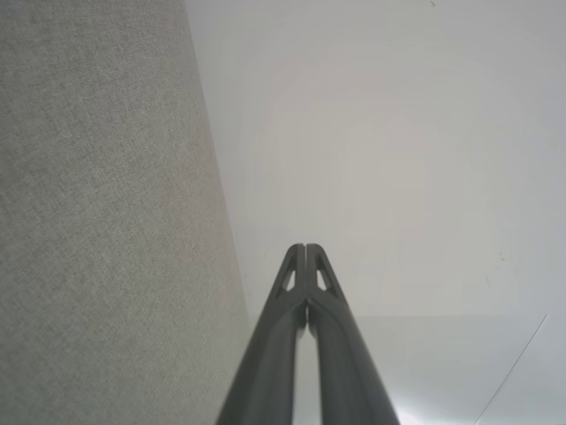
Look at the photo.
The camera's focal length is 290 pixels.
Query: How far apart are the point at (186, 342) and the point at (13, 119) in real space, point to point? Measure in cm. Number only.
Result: 26.1
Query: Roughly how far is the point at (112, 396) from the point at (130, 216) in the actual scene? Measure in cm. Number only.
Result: 12.8
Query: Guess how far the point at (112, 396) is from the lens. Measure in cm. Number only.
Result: 21.3
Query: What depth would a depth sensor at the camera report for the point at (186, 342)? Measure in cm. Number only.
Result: 32.6
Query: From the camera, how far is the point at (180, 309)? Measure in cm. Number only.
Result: 31.4
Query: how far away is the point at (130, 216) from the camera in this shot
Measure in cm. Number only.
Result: 23.0
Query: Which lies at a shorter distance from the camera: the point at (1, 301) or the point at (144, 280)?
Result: point at (1, 301)
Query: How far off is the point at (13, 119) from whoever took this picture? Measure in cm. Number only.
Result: 14.4
